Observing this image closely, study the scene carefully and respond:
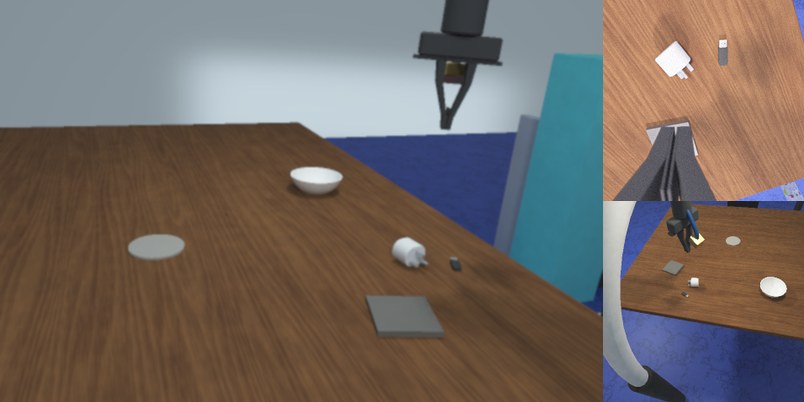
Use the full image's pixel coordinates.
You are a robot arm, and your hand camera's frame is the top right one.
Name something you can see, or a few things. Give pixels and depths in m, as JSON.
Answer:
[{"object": "plug", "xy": [674, 60], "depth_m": 0.271}, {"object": "USB stick", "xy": [723, 53], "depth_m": 0.298}]

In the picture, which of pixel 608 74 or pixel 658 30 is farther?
pixel 608 74

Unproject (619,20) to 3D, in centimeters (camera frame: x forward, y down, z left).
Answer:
(27.7, -12.8, 13.4)

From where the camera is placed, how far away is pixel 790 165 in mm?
434

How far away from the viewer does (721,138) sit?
1.286 ft

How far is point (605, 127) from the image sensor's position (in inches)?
14.58

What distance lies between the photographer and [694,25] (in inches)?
11.22

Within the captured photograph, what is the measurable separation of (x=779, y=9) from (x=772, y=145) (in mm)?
276

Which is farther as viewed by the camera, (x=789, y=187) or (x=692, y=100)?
(x=789, y=187)

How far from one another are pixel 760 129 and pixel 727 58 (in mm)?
172

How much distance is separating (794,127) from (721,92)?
17.8cm

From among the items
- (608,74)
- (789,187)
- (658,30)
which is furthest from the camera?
(789,187)

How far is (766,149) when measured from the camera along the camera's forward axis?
1.341 ft

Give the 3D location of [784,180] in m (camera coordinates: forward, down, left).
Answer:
(0.458, 0.204, -0.205)

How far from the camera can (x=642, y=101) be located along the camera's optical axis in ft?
1.130

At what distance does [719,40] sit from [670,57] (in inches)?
3.41

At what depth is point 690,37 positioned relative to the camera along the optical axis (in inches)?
11.53

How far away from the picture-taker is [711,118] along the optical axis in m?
0.367
